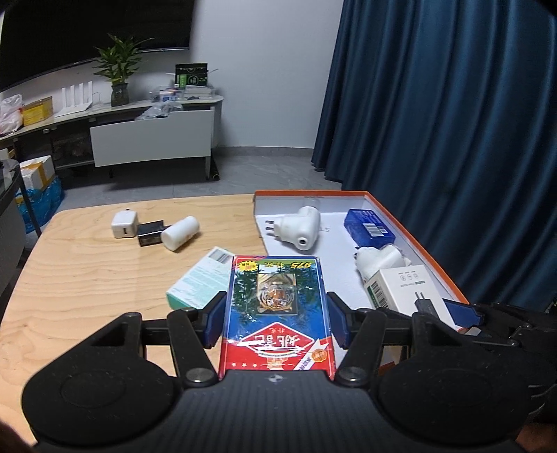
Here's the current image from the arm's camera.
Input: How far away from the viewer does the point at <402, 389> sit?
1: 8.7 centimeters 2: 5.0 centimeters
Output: 2
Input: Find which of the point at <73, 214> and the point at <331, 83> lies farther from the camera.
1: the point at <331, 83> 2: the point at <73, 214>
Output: 1
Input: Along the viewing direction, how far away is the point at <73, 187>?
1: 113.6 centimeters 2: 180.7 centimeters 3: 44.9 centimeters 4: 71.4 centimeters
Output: 1
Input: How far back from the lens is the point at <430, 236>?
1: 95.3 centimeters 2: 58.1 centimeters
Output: 1
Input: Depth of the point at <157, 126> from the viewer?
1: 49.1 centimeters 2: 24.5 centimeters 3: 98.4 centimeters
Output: 3
